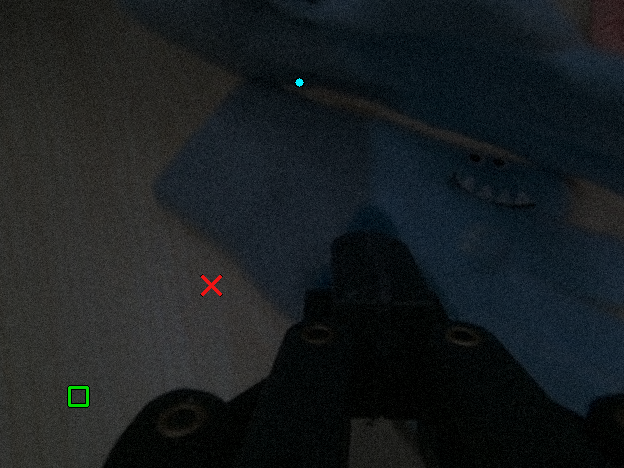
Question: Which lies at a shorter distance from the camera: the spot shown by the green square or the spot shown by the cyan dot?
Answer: the spot shown by the green square

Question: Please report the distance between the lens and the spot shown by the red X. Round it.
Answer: 12 centimeters

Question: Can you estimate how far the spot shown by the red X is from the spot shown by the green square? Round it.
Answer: 4 centimeters

